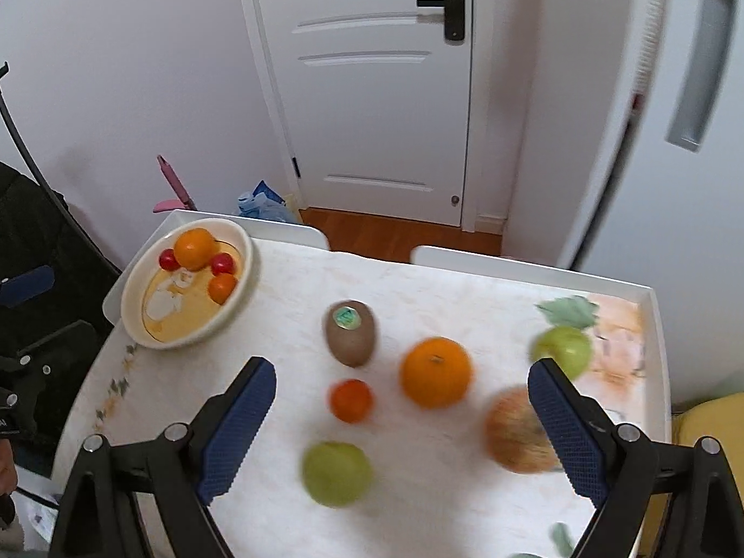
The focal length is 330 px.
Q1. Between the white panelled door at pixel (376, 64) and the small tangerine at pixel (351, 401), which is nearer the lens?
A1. The small tangerine.

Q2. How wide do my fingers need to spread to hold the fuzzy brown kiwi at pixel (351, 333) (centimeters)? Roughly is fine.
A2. 5 cm.

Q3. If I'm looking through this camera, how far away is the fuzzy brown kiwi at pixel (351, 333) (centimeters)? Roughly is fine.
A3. 28 cm.

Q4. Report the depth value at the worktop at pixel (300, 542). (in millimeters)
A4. 191 mm.

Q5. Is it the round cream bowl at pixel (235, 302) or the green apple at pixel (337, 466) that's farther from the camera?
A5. The round cream bowl.

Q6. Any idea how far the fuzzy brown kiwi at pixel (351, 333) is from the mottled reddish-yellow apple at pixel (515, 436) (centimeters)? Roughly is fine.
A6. 16 cm.

